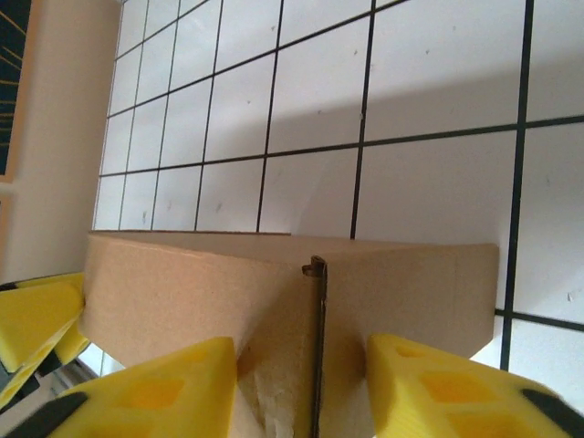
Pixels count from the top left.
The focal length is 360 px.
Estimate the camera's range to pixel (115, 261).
15cm
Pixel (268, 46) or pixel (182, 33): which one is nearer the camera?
pixel (268, 46)
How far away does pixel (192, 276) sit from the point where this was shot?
11cm
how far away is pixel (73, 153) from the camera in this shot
65cm
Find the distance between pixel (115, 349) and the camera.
15cm
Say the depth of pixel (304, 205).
29cm
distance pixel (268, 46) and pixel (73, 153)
49cm
